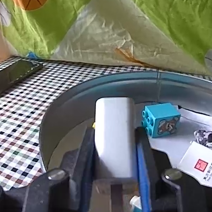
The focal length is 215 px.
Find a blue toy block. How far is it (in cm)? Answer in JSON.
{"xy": [162, 120], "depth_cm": 25.9}
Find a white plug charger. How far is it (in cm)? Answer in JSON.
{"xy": [114, 141], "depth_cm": 10.2}
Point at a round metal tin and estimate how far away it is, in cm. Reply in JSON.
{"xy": [58, 120], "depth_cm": 23.4}
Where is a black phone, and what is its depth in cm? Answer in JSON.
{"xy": [9, 78], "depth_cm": 39.2}
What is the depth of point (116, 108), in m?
0.115
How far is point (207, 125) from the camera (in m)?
0.289
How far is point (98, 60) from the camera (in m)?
0.485
